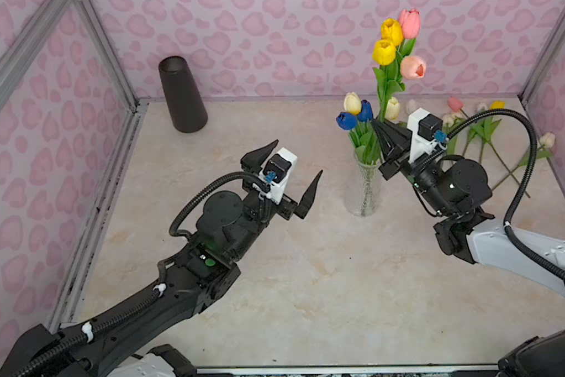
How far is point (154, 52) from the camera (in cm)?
112.6
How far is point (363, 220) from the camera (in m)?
0.980
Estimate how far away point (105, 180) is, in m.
1.101
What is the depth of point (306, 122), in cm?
117.2
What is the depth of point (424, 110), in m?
0.670
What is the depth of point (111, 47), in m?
1.092
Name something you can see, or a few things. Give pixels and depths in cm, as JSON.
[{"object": "black cone vase", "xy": [189, 114], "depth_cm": 111.9}]
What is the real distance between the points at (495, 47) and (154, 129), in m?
0.972
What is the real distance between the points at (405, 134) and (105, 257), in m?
0.714
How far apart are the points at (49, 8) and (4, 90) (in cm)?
22.7
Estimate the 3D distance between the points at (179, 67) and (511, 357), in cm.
91.6
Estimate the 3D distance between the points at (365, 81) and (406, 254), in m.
0.515
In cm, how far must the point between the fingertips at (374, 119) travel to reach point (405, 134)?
6.8
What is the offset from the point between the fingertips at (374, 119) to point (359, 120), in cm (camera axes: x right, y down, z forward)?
-1.9, 0.1, 6.6
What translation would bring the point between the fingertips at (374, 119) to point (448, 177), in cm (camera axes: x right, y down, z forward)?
9.3, 9.5, -12.8
